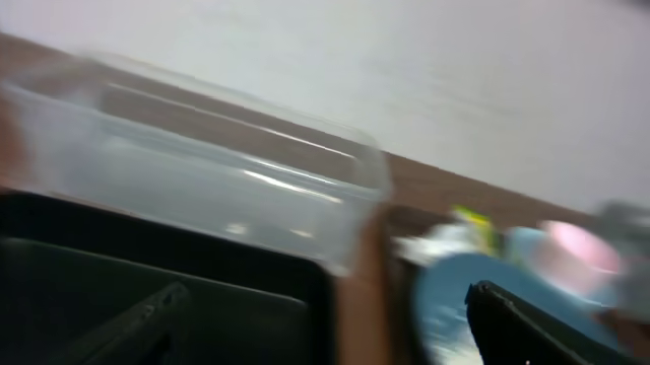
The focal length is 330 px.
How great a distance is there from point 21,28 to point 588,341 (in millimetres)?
790

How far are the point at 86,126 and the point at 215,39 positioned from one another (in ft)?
1.16

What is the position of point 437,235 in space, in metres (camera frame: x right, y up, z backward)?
(0.135, -0.065, -0.409)

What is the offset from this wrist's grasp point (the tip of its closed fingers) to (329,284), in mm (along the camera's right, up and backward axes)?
(2, -50, -176)

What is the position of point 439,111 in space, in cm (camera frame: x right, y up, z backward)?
(20.1, 13.1, -59.7)

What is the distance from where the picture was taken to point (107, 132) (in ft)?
0.82

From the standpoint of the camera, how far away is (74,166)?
0.28 meters

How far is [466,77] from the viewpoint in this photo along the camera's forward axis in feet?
1.86

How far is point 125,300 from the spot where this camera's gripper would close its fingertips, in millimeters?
214

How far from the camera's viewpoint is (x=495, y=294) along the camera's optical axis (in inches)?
3.25

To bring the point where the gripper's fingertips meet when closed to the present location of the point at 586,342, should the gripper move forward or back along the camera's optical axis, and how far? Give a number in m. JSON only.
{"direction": "back", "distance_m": 0.035}

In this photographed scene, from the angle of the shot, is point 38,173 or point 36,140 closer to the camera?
point 36,140

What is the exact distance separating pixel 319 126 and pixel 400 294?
0.21 metres

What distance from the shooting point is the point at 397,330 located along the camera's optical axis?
0.986 feet

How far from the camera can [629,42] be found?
0.53 metres

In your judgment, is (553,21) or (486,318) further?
(553,21)

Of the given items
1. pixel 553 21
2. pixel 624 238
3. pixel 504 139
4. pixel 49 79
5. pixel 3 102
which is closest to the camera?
pixel 49 79

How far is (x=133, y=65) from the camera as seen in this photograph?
36.9cm

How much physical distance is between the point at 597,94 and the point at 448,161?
0.898ft

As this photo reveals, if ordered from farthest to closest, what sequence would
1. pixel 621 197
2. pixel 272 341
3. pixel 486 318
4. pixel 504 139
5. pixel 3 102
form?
pixel 621 197 > pixel 504 139 > pixel 3 102 > pixel 272 341 > pixel 486 318

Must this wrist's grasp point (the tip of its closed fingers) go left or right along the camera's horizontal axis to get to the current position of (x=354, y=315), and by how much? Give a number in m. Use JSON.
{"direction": "right", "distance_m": 0.025}

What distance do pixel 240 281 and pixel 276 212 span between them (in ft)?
0.22

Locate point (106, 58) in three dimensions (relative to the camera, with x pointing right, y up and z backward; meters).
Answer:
(-0.243, 0.137, -0.357)

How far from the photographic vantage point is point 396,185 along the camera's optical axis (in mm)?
541

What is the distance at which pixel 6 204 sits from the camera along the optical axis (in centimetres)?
24.1

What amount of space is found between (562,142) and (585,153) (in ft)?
0.19

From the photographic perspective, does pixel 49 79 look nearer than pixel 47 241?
No
